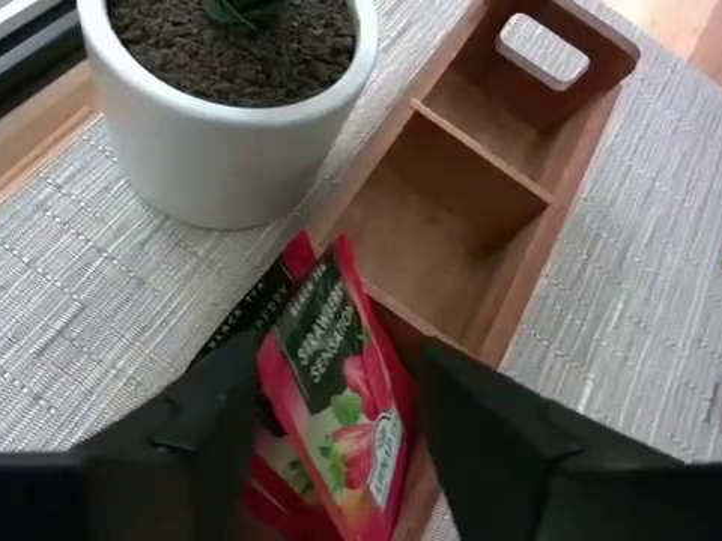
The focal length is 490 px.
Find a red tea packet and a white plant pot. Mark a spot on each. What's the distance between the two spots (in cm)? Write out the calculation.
Red tea packet: at (334, 382), depth ≈ 12.9 cm
White plant pot: at (220, 163), depth ≈ 15.8 cm
Offset in the image plane ≈ 7.3 cm
Depth offset = 15.8 − 12.9 = 2.9 cm
Total distance = √(offset in the image plane² + depth offset²) = √(7.3² + 2.9²) = 7.9 cm
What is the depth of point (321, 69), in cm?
15.9
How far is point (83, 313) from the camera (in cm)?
18.4
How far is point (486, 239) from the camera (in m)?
0.216
